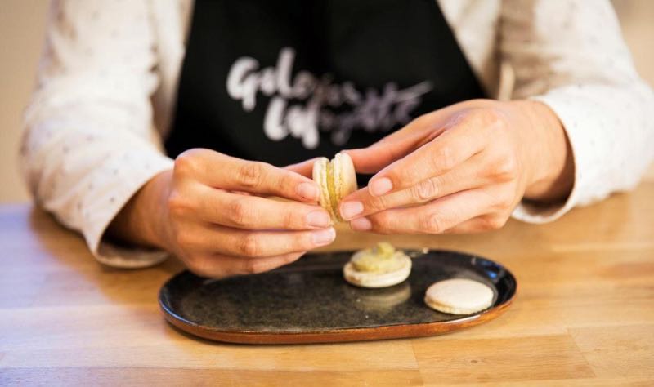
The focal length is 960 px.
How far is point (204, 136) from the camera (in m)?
0.952
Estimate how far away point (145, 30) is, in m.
0.906
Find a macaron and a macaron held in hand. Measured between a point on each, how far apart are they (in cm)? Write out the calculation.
Macaron: at (459, 296), depth ≈ 64.4 cm
Macaron held in hand: at (334, 181), depth ≈ 66.3 cm
Gap in the image plane ≈ 11.3 cm
Depth gap = 66.3 - 64.4 = 1.9 cm
Total distance = sqrt(gap in the image plane^2 + depth gap^2) = sqrt(11.3^2 + 1.9^2) = 11.5 cm
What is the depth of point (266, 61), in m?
0.924
